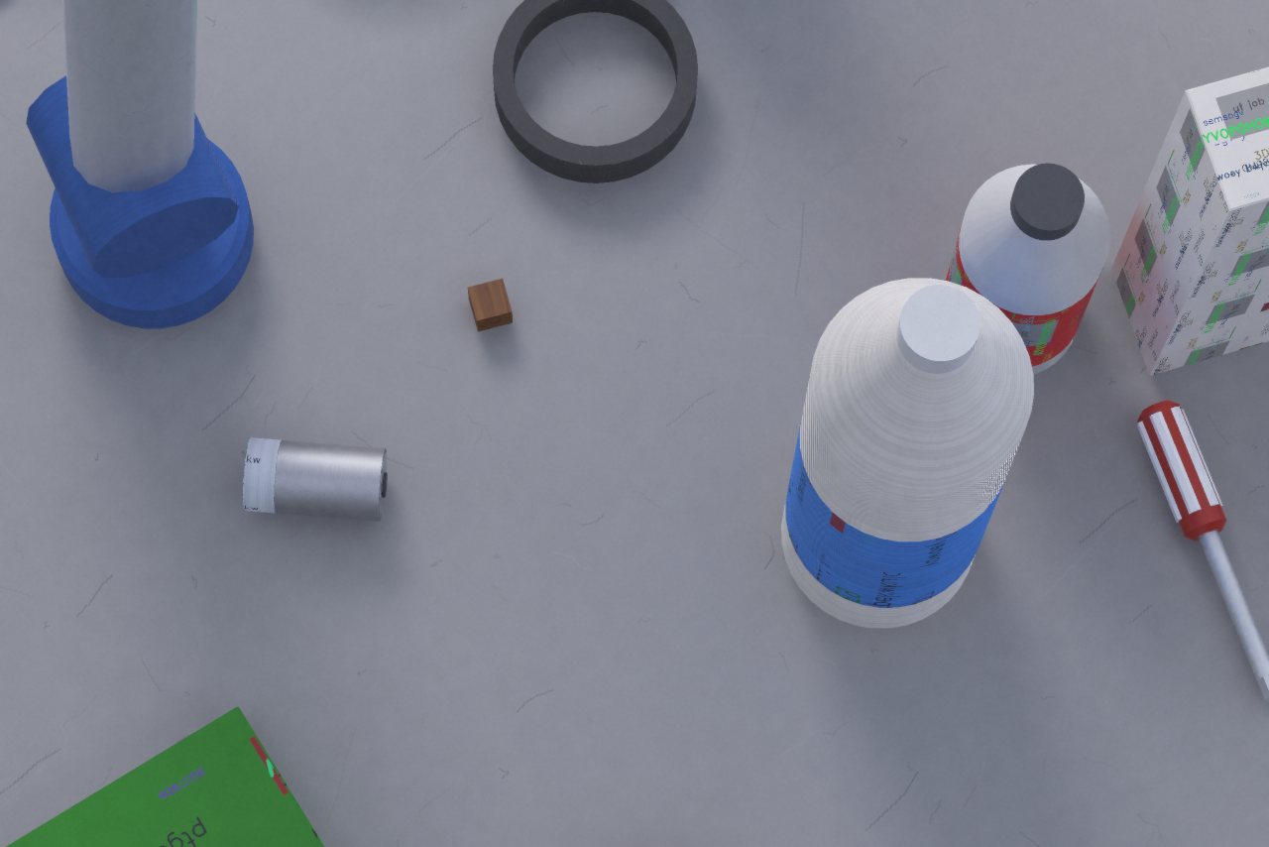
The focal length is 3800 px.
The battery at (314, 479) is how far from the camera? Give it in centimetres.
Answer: 169 cm.
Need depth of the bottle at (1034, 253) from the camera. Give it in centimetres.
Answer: Its depth is about 161 cm.
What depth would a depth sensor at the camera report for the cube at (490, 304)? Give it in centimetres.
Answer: 173 cm or so.
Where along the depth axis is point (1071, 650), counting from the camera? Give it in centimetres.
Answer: Roughly 170 cm from the viewpoint.
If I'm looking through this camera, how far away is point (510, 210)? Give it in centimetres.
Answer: It's 176 cm away.
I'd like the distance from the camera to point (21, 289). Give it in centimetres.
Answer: The depth is 174 cm.
